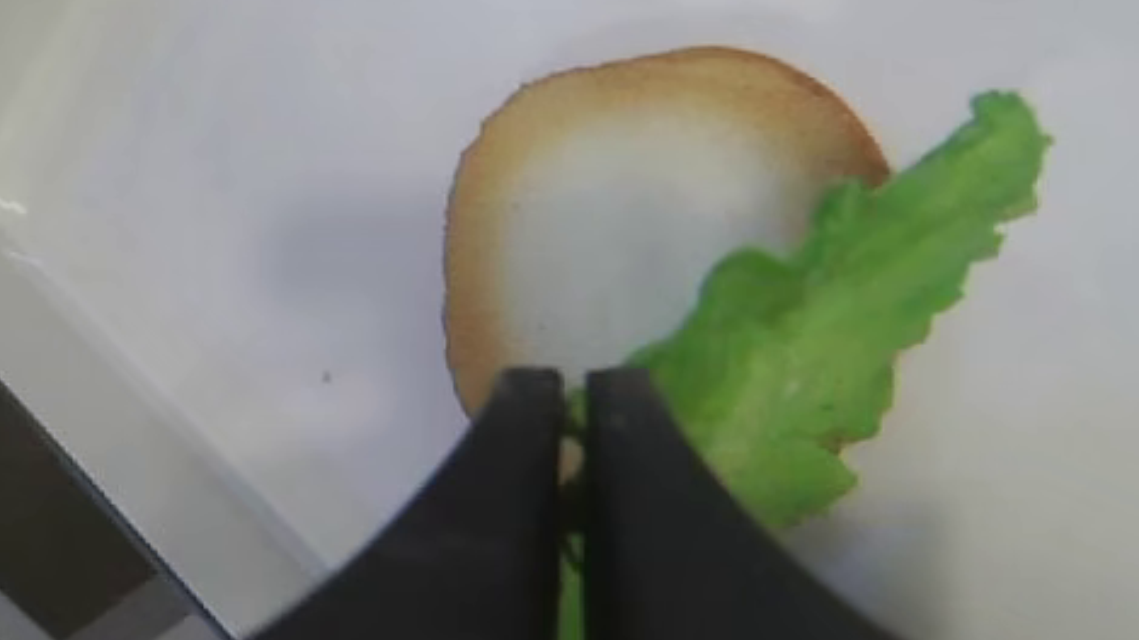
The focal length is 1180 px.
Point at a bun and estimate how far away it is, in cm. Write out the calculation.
Pixel: (616, 178)
Endpoints: (443, 316), (794, 70)
Size in the image = sqrt((794 - 443)^2 + (316 - 70)^2) = 429 px
Physical size ≈ 8.8 cm
Distance from the camera = focal length * physical size / size in the image = 1180 * 8.8 / 429 = 24.2 cm
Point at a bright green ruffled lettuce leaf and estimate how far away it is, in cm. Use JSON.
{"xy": [774, 374], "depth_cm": 15.9}
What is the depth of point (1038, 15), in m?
0.224
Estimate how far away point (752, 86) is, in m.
0.227
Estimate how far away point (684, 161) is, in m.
0.231
